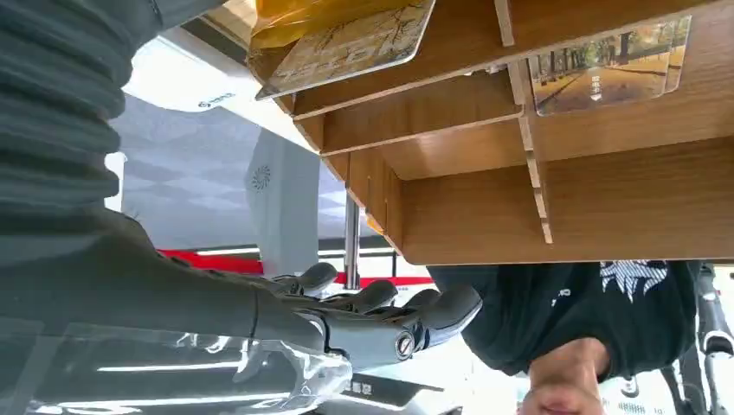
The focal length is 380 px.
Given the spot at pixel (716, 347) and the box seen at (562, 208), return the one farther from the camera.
the spot at pixel (716, 347)
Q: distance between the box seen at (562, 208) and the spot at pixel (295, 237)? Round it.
around 113 cm
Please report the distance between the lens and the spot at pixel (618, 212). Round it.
around 20 cm
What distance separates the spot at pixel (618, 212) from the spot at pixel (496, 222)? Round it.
around 6 cm
